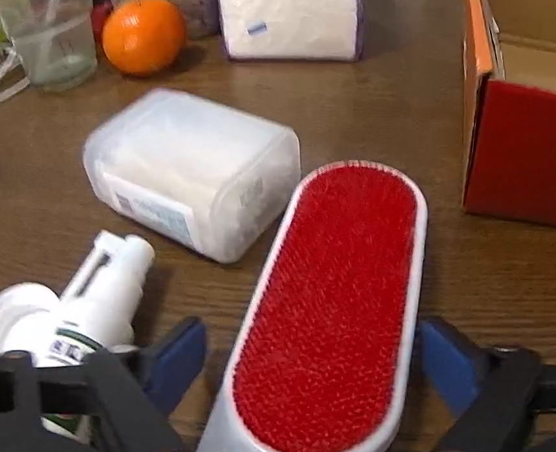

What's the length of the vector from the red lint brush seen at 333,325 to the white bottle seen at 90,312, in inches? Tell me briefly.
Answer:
3.3 inches
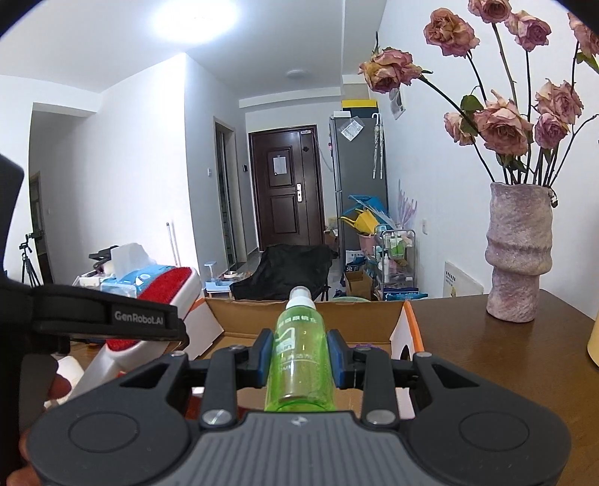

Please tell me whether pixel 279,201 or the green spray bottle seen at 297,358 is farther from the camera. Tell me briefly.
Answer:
I think pixel 279,201.
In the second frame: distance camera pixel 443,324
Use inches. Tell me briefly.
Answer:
Maybe 17.0 inches.
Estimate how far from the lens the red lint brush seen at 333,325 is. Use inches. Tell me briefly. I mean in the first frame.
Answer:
Depth: 5.8 inches.
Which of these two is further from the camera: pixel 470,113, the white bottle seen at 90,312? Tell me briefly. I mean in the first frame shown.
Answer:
That would be pixel 470,113.
